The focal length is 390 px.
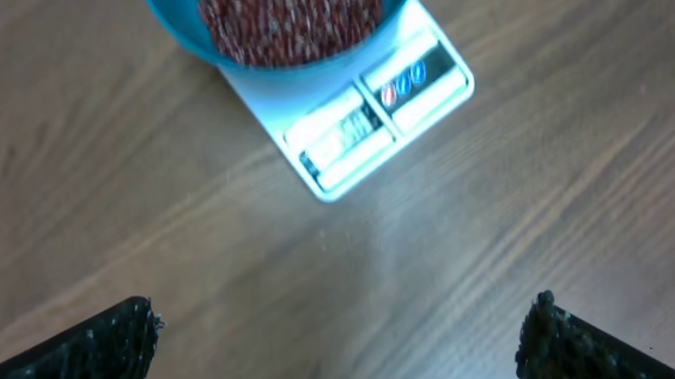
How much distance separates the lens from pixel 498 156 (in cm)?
30.8

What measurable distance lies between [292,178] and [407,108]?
0.343ft

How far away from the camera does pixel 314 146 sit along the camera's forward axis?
0.958 feet

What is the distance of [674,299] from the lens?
11.80 inches

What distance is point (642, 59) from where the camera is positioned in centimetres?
31.2

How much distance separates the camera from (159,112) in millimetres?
314

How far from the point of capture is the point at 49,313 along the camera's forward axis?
0.999 ft

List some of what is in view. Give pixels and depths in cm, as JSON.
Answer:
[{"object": "scale", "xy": [368, 123], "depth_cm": 29.3}]

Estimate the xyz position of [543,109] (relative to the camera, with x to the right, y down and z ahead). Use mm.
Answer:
(168, -65, 310)

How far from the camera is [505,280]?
302 millimetres

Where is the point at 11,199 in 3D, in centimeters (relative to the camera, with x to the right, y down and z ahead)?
(-25.9, 0.8, 31.1)

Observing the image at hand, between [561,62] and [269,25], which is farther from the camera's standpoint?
[561,62]

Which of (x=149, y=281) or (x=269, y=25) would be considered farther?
(x=149, y=281)

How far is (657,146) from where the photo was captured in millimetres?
307

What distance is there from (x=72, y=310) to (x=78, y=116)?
0.503ft

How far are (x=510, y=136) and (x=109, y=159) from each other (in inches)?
12.68

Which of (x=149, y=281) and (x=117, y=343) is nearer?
(x=117, y=343)

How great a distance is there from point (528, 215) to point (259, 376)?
24.4cm
